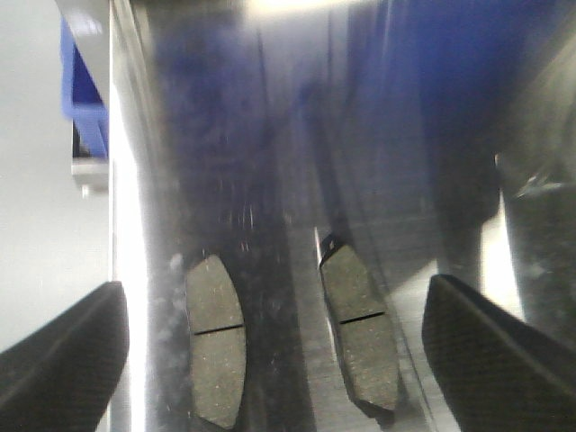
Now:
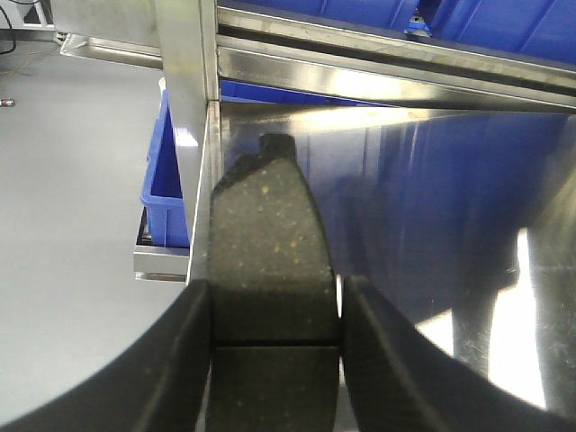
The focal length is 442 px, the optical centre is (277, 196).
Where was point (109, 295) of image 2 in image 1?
[60, 207]
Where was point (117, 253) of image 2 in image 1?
[59, 159]
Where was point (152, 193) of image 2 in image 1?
[75, 101]
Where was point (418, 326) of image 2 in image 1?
[407, 282]
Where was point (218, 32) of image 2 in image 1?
out of view
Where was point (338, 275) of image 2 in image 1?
[309, 229]
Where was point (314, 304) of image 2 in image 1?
moved
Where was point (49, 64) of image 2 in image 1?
out of view
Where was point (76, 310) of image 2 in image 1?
[27, 227]
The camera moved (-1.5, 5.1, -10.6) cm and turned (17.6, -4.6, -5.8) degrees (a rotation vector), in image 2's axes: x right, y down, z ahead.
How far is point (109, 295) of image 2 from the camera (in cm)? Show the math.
In image 1: (60, 207)
Lens distortion: small
With the camera's turn undone = (60, 207) rotated by (-17.6, 4.6, 5.8) degrees = (86, 324)
Disparity in y = 324 − 295 = 29 px
Pixels from centre = 324 − 196 = 128 px
Depth = (focal length × move down − pixels from centre × move ahead) / disparity = (442 × 5.1 − 128 × (-10.6)) / 29 = (2254.2 − (-1356.8)) / 29 = 3611 / 29 = 124.5 cm
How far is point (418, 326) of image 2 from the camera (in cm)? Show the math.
In image 1: (407, 282)
Lens distortion: small
With the camera's turn undone = (407, 282) rotated by (-17.6, 4.6, 5.8) degrees = (447, 460)
Disparity in y = 460 − 326 = 134 px
Pixels from centre = 460 − 196 = 264 px
Depth = (focal length × move down − pixels from centre × move ahead) / disparity = (442 × 5.1 − 264 × (-10.6)) / 134 = (2254.2 − (-2798.4)) / 134 = 5052.6 / 134 = 37.7 cm
